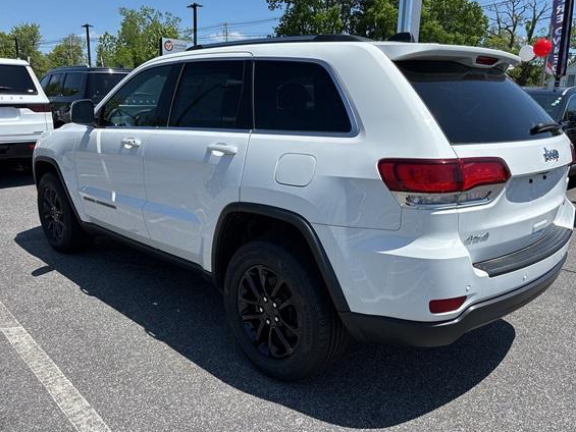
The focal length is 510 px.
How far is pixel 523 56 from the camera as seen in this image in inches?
633

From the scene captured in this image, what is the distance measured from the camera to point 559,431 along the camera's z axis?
97.1 inches

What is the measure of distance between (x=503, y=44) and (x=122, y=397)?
5708 centimetres

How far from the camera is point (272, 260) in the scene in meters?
2.73

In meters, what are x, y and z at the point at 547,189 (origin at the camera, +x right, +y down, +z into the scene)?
(1.44, -0.15, 2.79)

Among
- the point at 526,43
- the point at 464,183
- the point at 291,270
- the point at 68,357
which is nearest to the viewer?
the point at 464,183

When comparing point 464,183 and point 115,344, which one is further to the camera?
point 115,344

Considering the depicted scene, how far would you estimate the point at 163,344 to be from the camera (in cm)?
333

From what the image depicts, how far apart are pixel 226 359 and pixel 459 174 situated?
71.2 inches

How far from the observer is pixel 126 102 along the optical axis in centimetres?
408

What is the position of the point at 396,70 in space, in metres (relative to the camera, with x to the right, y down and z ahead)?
(0.52, -0.70, 2.44)

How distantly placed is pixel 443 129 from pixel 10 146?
755cm

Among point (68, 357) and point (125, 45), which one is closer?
point (68, 357)

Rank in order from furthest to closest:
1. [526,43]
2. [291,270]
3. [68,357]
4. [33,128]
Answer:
[526,43] → [33,128] → [68,357] → [291,270]

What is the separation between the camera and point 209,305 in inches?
155

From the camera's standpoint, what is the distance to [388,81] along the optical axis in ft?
7.88

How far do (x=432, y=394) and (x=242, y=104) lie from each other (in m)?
1.98

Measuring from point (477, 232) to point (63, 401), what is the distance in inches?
89.3

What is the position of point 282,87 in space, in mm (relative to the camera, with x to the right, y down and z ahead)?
(-28, -726, 2877)

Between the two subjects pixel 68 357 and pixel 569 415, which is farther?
pixel 68 357

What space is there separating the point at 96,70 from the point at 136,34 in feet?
165

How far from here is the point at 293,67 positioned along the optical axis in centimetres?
282

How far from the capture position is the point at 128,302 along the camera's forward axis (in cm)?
399
